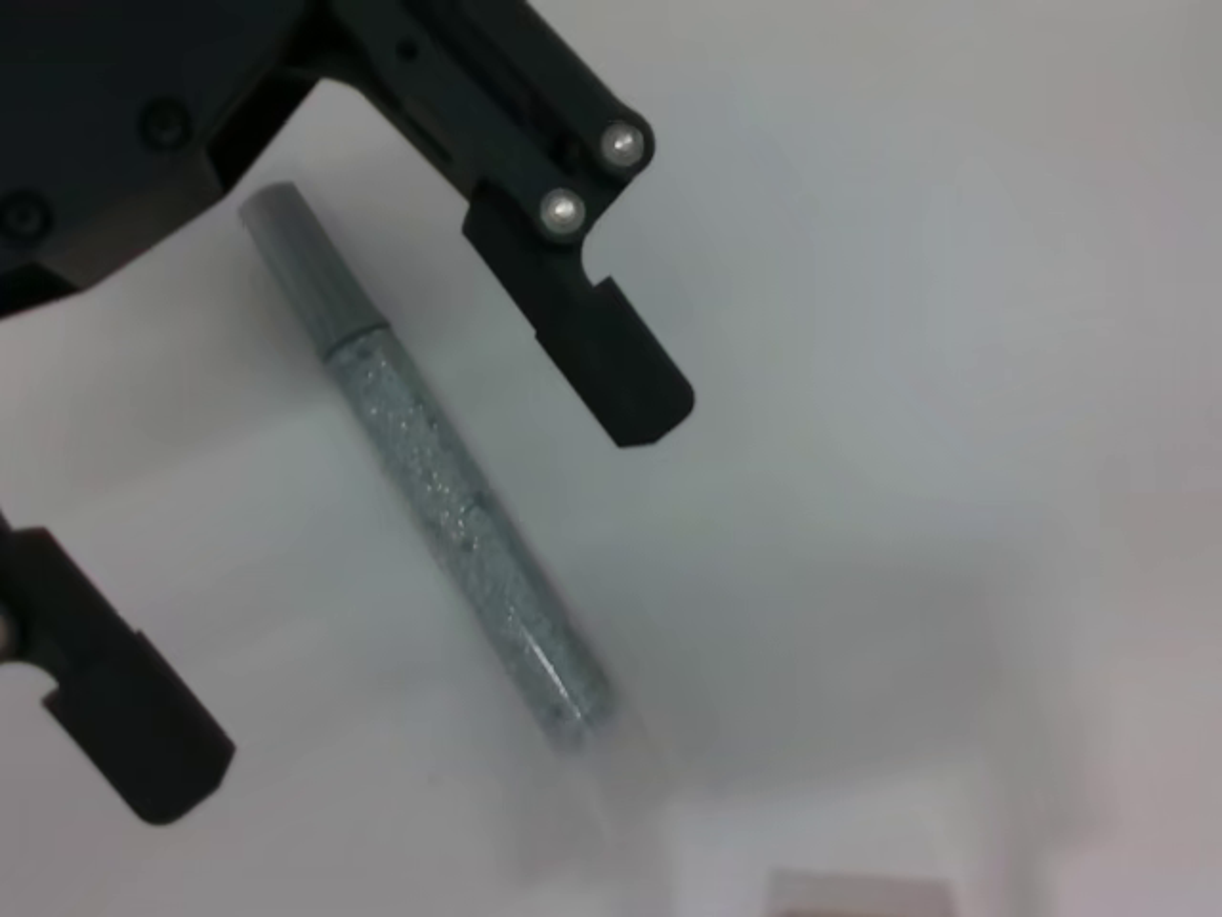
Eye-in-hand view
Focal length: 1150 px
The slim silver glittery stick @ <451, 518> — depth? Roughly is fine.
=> 20 centimeters.
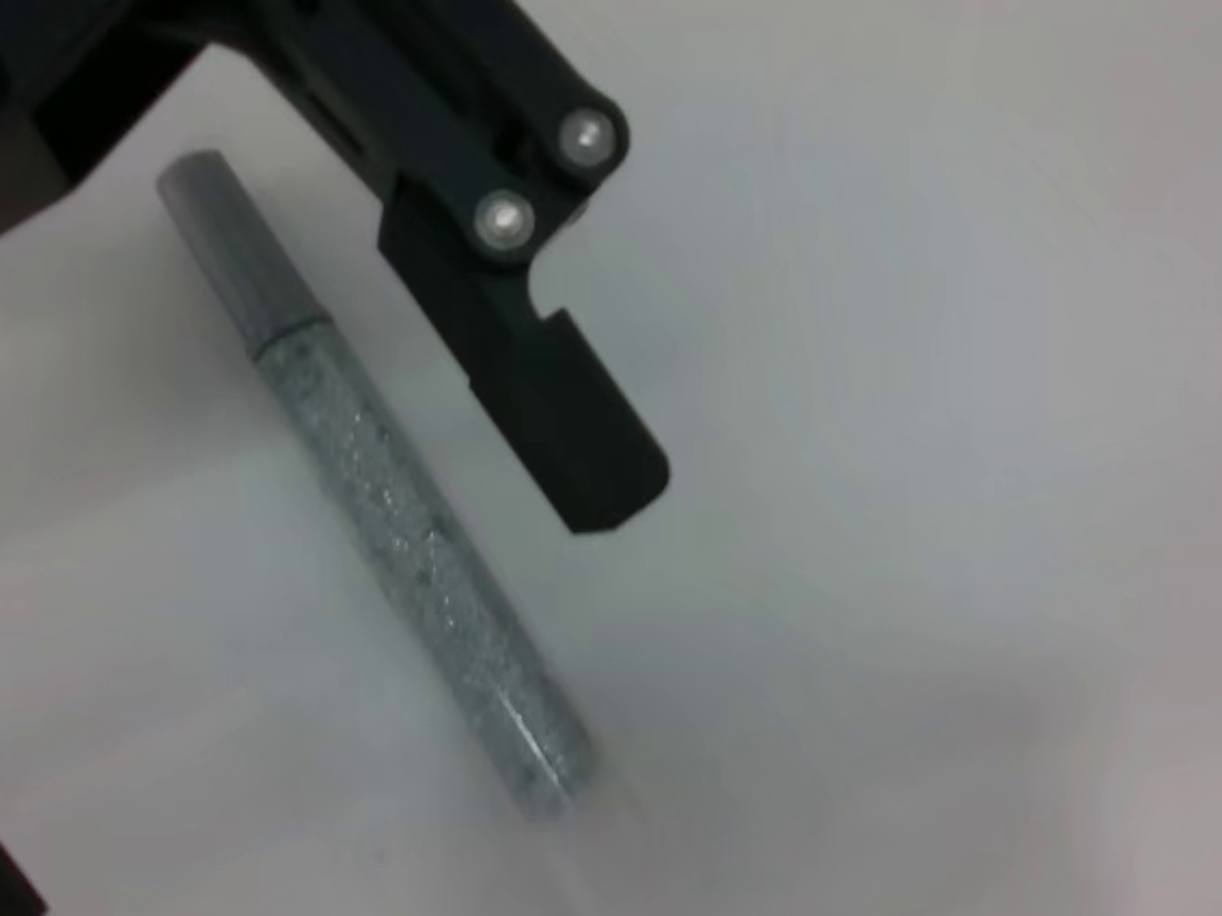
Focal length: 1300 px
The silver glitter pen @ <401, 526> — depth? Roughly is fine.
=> 19 centimeters.
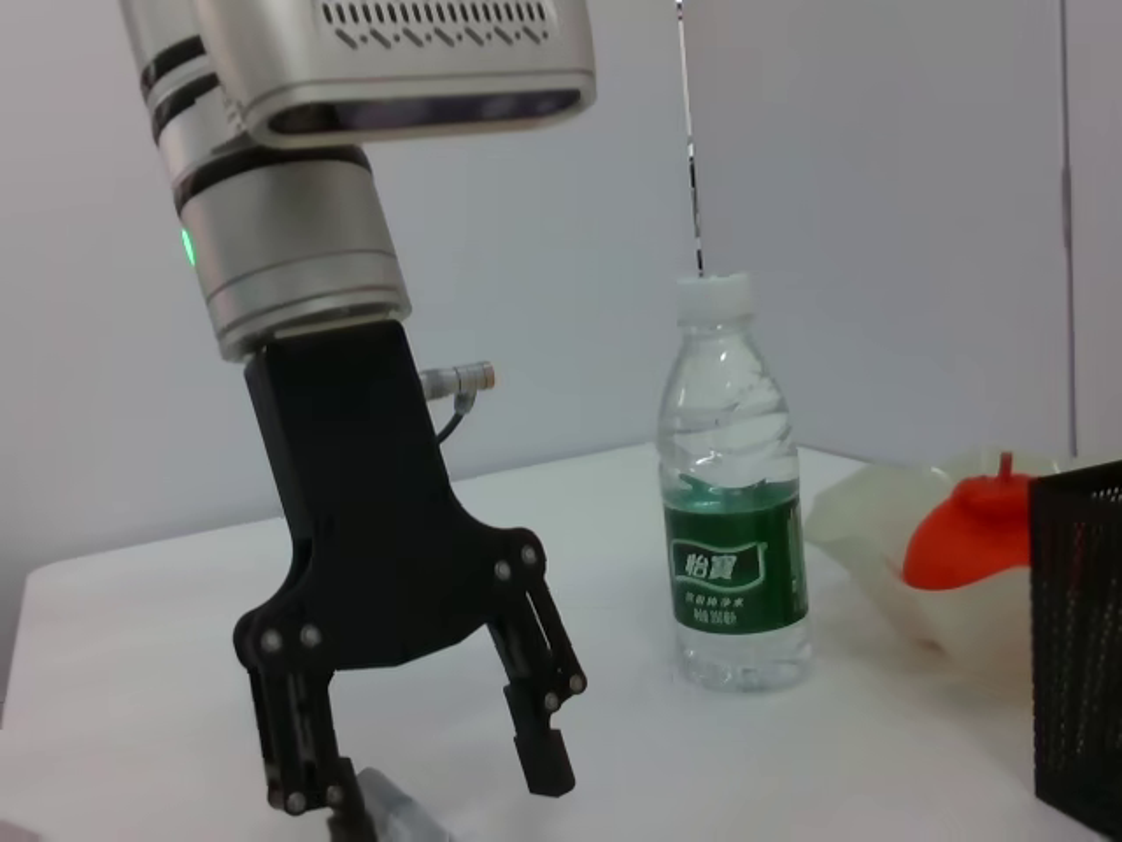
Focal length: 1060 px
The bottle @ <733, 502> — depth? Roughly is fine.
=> 43 centimeters.
